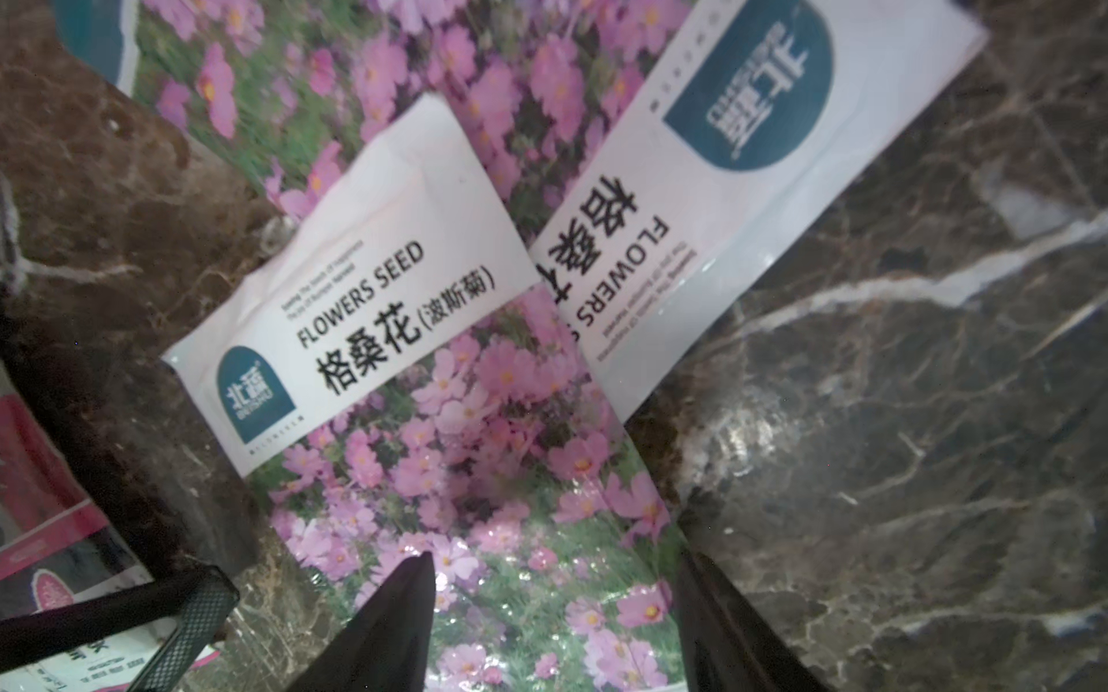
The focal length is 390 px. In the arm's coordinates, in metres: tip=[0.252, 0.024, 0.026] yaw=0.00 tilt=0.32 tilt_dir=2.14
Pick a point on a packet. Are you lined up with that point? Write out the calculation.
Packet: pixel (398, 397)
Going straight down, the gripper lands at: (557, 545)
Gap right in the picture ≈ -0.042 m
Gap up in the picture ≈ 0.038 m
Picture right, in the arm's axes = (cos(yaw), sin(yaw)) = (cos(0.00), sin(0.00)) = (1.000, 0.000)
Picture up, in the arm's axes = (-sin(yaw), cos(yaw)) = (0.000, 1.000)
Move = gap right * picture right + gap up * picture up = -0.042 * (1.000, 0.000) + 0.038 * (0.000, 1.000) = (-0.042, 0.038) m
New position = tip + move = (0.252, 0.024) + (-0.042, 0.038) = (0.210, 0.062) m
Distance to move = sqrt((-0.042)^2 + 0.038^2) = 0.057 m
Lined up (within 0.02 m)? 0.057 >= 0.02, so no
